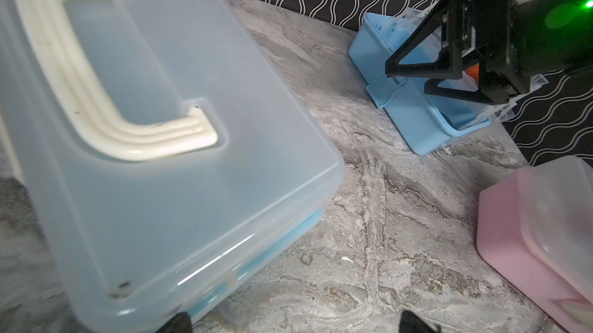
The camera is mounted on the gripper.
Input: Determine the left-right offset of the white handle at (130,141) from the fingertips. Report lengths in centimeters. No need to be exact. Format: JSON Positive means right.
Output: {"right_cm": -7}
